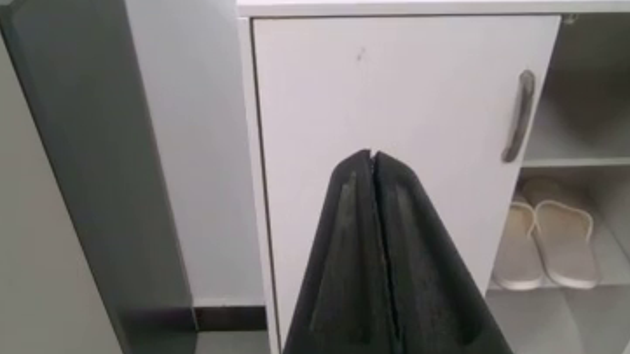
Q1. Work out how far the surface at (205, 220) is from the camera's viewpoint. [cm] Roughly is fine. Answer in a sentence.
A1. The surface at (205, 220) lies at roughly 96 centimeters from the camera.

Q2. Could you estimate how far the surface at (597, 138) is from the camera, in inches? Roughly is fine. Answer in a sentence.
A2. The estimated depth of the surface at (597, 138) from the camera is 26 inches.

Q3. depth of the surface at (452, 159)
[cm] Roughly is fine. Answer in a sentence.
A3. In this image, the depth of the surface at (452, 159) is roughly 55 centimeters.

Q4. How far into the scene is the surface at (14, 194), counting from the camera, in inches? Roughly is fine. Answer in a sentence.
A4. Seen from the camera, the surface at (14, 194) lies at a depth of 22 inches.

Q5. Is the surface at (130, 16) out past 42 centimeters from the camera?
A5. yes

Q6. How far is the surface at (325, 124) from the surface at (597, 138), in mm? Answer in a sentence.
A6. The surface at (325, 124) and the surface at (597, 138) are 358 millimeters apart.

